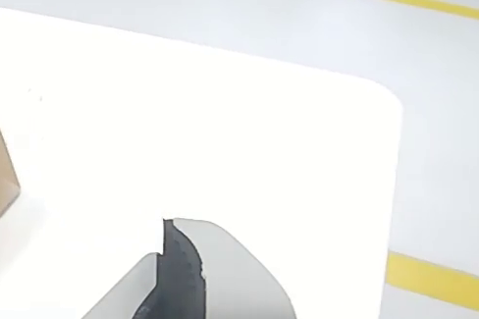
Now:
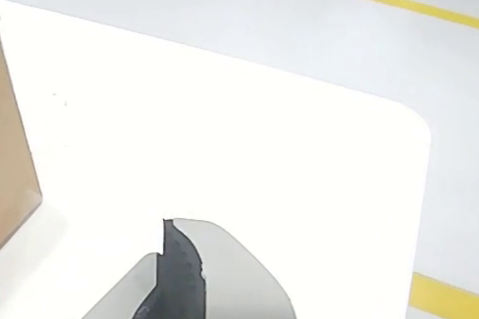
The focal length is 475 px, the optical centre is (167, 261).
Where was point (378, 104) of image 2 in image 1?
[349, 82]
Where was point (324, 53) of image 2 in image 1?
[302, 46]
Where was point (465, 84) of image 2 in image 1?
[444, 69]
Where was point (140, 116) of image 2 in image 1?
[115, 106]
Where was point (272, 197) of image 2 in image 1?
[247, 176]
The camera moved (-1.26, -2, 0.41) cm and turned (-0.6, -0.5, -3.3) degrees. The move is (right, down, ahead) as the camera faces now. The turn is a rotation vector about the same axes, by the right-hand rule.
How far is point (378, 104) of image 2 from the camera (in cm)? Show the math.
In image 1: (349, 82)
Lens distortion: too large to triangulate
Depth by eye ≈ 50.1 cm
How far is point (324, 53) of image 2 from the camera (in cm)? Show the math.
In image 1: (302, 46)
Lens distortion: too large to triangulate
Depth by eye ≈ 169.4 cm
